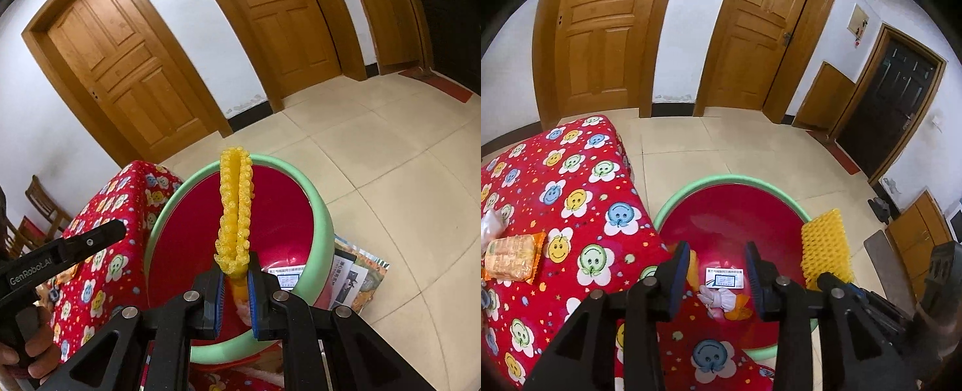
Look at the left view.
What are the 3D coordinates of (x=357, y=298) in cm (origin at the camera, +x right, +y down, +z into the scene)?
(21.8, 18.5, 29.1)

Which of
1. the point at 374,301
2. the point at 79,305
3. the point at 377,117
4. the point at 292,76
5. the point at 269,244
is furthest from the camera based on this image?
the point at 292,76

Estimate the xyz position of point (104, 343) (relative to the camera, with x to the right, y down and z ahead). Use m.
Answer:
(-0.046, 0.050, 0.043)

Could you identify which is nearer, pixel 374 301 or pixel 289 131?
pixel 374 301

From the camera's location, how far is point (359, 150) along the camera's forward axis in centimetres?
88.8

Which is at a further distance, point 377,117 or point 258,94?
point 258,94

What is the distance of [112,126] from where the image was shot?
1443 millimetres

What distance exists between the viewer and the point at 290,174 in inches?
8.14

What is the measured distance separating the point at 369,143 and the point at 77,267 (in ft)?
3.966

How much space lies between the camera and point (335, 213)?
0.740 metres

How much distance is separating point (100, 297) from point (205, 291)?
0.184 metres

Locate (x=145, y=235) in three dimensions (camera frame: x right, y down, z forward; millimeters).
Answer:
(-139, 57, 267)

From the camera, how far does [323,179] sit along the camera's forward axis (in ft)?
2.896

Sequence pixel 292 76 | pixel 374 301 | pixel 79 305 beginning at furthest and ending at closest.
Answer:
1. pixel 292 76
2. pixel 374 301
3. pixel 79 305

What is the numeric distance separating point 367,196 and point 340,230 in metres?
0.197

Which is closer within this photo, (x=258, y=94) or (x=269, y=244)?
(x=269, y=244)

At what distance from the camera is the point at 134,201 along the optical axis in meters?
0.296

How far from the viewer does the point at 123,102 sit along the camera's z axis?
1.358m

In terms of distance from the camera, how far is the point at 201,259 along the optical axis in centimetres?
33.3

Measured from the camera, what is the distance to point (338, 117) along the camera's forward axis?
1130mm

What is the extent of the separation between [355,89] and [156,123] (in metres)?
1.680

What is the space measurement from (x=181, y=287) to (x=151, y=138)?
1.663 metres

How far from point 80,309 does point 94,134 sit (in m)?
1.605
